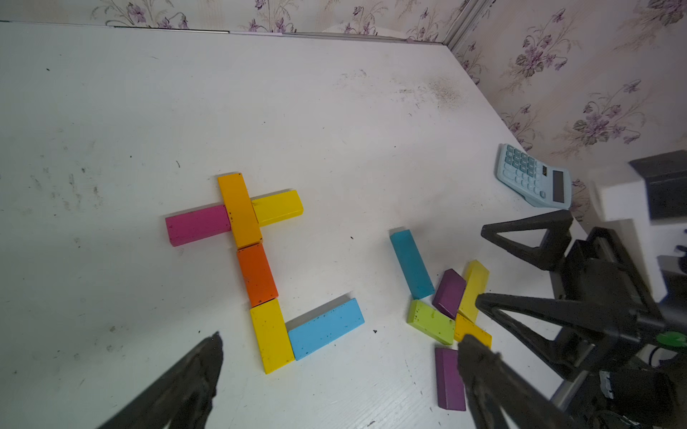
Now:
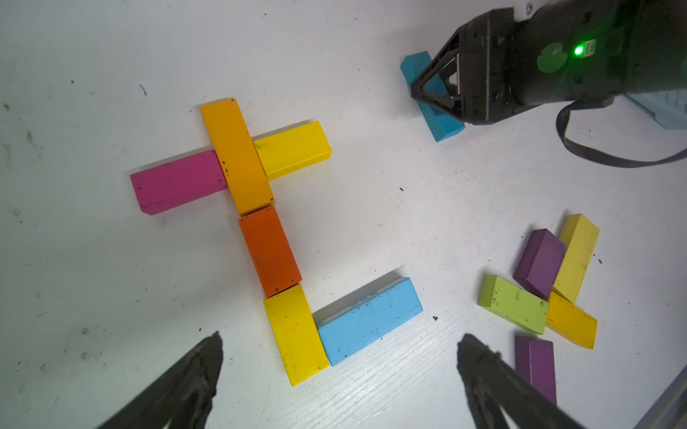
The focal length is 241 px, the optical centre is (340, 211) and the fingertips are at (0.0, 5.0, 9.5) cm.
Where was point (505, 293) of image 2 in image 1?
[424, 312]
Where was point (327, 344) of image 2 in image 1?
[294, 343]
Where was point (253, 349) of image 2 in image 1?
[238, 348]
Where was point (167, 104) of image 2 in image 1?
[193, 173]
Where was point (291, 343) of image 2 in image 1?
[267, 341]
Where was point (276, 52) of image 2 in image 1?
[270, 145]
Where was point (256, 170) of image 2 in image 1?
[252, 219]
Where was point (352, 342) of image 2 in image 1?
[312, 342]
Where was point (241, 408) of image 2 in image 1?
[224, 395]
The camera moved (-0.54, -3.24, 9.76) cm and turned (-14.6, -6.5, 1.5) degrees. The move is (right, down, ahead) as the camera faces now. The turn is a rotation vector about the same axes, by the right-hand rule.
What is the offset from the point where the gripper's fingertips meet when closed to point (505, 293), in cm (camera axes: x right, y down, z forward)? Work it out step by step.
In image 1: (424, 312)
Lens distortion: small
Without the rotation = (424, 312) rotated by (14.6, 6.5, -1.5) degrees = (451, 246)
Parallax in x = 451 - 505 = -54 px
Pixels from centre = 451 - 340 = 111 px
Depth = (focal length * move right - pixels from centre * move ahead) / parallax = (241 * (-0.54) - 111 * 9.76) / (-54) = (-130.14 - 1083.36) / (-54) = -1213.5 / (-54) = 22.5 cm
Right of the camera ~ 15.5 cm
Down from the camera ~ 7.1 cm
From the fingertips = (right, down, depth) - fingertips = (15.5, 7.1, 22.5) - (0.0, 5.0, 9.5) = (15.5, 2.1, 13.0) cm
Is that point where the fingertips would close? no
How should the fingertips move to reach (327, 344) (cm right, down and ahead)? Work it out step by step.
In image 1: (294, 343)
Lens distortion: small
Without the rotation = (294, 343) rotated by (14.6, 6.5, -1.5) degrees = (327, 271)
Parallax in y = 271 - 344 = -73 px
Pixels from centre = 271 - 211 = 60 px
Depth = (focal length * move down - pixels from centre * move ahead) / parallax = (241 * (-3.24) - 60 * 9.76) / (-73) = (-780.84 - 585.6) / (-73) = -1366.44 / (-73) = 18.7 cm
Right of the camera ~ -1.0 cm
Down from the camera ~ 9.6 cm
From the fingertips = (right, down, depth) - fingertips = (-1.0, 9.6, 18.7) - (0.0, 5.0, 9.5) = (-1.0, 4.6, 9.2) cm
Is that point where the fingertips would close? no
